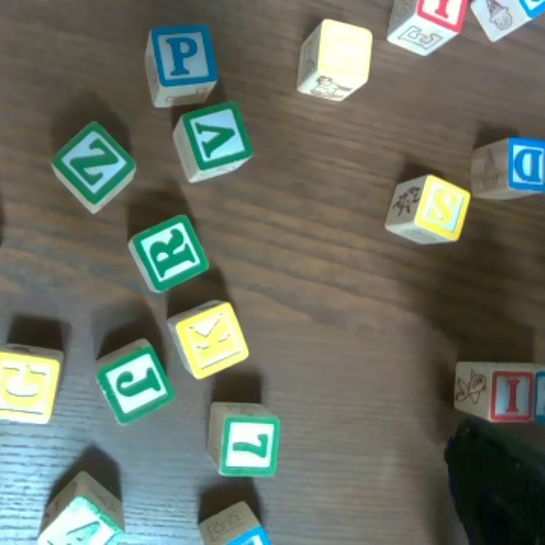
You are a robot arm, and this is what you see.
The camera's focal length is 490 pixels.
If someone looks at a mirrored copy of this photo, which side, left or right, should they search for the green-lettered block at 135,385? Right.
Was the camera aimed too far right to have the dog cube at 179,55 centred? Yes.
